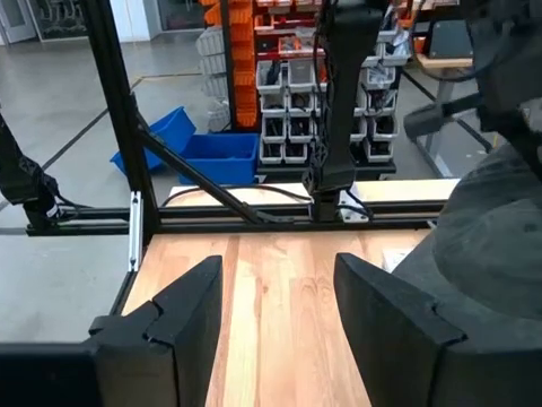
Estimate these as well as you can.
Could you estimate how far the point at (x=540, y=191) is from the camera in m? Just the number.
0.310
Depth estimate for the point at (x=420, y=196), please. Report lengths in m. Just the number.
0.836
Q: distance between the point at (x=393, y=65) and the point at (x=329, y=78) in m? Just the number.
1.727
what is distance of the point at (x=437, y=176) to the camera
Report lengths in m. Just the number.
2.534
In this picture, how far from the camera is the point at (x=390, y=225) in m? Just the number.
0.747
Is the point at (x=80, y=117) nearer to the point the photo was taken from than the point at (x=329, y=78)?
No.
depth from camera for the point at (x=393, y=65)
Report lengths in m. Just the number.
2.088
